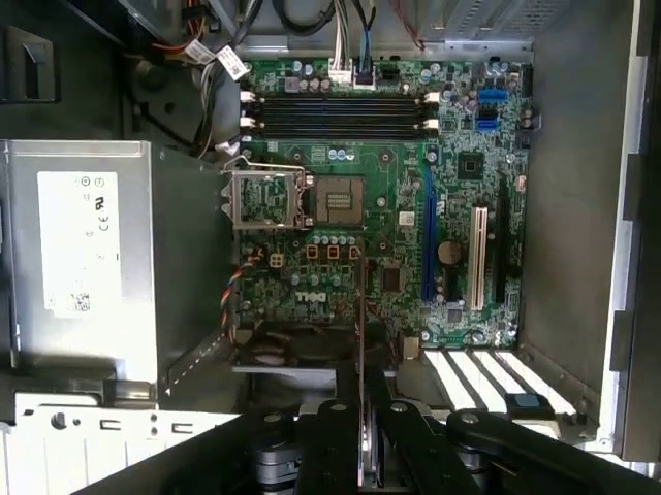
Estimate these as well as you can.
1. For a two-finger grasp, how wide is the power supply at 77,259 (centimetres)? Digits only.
13.9
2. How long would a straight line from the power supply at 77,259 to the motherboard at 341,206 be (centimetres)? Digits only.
20.1
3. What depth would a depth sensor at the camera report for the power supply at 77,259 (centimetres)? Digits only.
21.8
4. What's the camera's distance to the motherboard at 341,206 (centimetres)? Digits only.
35.0
